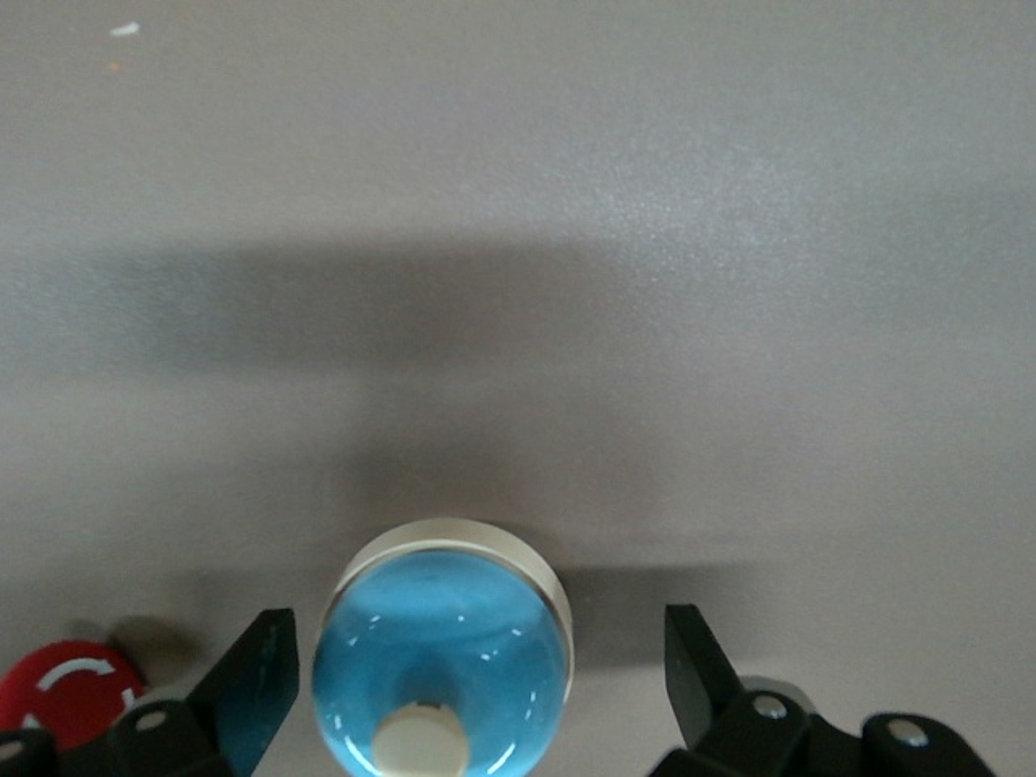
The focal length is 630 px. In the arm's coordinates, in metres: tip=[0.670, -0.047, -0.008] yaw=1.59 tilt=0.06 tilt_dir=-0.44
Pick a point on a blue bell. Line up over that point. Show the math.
Blue bell: pixel (441, 658)
Where the gripper would land: (480, 619)
Error right in the picture ≈ -0.005 m
Error up in the picture ≈ 0.011 m, ignoring height (the point only appears below the landing spot because of the viewpoint)
Picture right, in the arm's axes = (cos(yaw), sin(yaw)) = (cos(1.59), sin(1.59)) = (-0.019, 1.000)
Picture up, in the arm's axes = (-sin(yaw), cos(yaw)) = (-1.000, -0.019)
Move = error right × picture right + error up × picture up = -0.005 × (-0.019, 1.000) + 0.011 × (-1.000, -0.019) = (-0.011, -0.005) m
Target = tip + move = (0.670, -0.047) + (-0.011, -0.005) = (0.659, -0.052) m
Distance to move = √((-0.011)² + (-0.005)²) = 0.012 m
Lined up before moving (within 0.02 m)? 0.012 < 0.02, so yes
